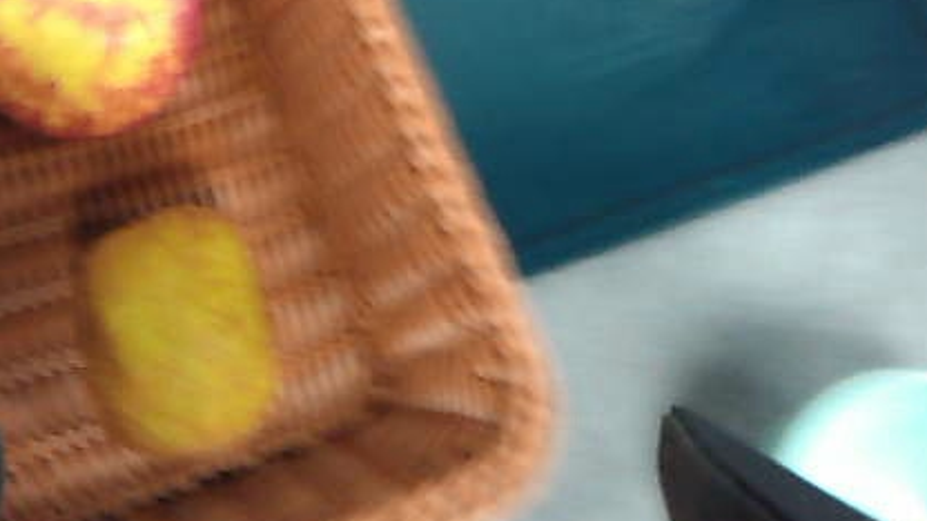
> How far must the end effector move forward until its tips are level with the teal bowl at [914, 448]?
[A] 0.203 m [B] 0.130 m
A
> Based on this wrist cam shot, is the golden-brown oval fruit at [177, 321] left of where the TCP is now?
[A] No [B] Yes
B
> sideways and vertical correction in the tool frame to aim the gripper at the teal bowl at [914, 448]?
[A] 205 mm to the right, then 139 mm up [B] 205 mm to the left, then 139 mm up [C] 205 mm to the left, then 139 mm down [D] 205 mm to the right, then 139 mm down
D
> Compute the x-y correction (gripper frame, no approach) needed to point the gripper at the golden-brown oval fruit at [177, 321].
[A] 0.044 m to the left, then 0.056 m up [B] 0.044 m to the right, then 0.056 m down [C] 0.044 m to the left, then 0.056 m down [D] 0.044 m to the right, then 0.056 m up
C
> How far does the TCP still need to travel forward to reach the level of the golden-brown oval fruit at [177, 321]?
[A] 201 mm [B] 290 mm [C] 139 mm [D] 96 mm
C
